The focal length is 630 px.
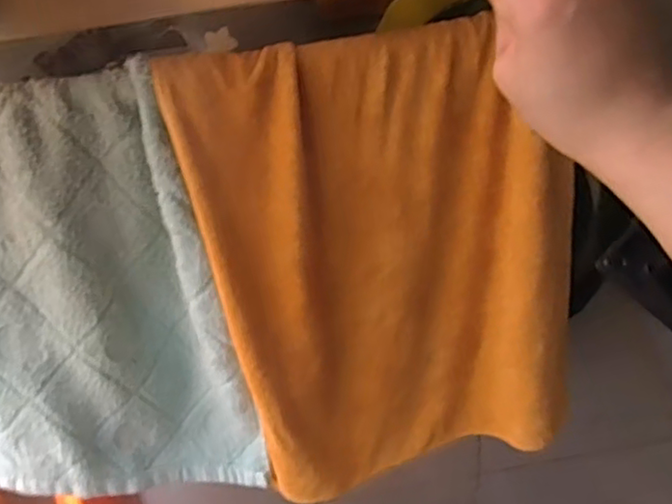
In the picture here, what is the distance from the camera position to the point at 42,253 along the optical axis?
42.0 cm

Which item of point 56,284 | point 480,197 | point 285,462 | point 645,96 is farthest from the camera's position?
point 285,462

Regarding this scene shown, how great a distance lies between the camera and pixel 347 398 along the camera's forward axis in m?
0.531

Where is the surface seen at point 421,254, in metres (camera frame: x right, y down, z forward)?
(0.065, 0.002, 0.490)

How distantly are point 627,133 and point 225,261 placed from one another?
0.867 feet

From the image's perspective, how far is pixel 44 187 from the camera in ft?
1.309

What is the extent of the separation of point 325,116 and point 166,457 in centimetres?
33.1

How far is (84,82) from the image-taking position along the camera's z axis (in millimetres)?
383

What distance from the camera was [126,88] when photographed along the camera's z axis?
38.8cm

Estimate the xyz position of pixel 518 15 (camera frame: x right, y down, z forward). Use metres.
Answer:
(0.076, -0.099, 0.270)

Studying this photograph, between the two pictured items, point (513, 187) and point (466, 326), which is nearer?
point (513, 187)

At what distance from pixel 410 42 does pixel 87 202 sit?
0.238 meters

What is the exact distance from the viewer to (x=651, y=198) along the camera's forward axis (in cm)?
27.6

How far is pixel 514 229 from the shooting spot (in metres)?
0.483

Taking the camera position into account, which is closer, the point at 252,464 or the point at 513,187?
the point at 513,187

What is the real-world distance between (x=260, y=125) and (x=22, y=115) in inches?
5.82

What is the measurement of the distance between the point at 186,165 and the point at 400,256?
0.175 meters

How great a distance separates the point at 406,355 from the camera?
536 mm

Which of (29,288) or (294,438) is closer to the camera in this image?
(29,288)

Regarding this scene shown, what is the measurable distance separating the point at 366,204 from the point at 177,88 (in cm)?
15.5

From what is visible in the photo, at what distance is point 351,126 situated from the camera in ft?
1.417

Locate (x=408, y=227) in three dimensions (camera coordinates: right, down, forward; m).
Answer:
(0.053, -0.018, 0.473)

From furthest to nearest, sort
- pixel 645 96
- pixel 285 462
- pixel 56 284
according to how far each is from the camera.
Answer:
1. pixel 285 462
2. pixel 56 284
3. pixel 645 96
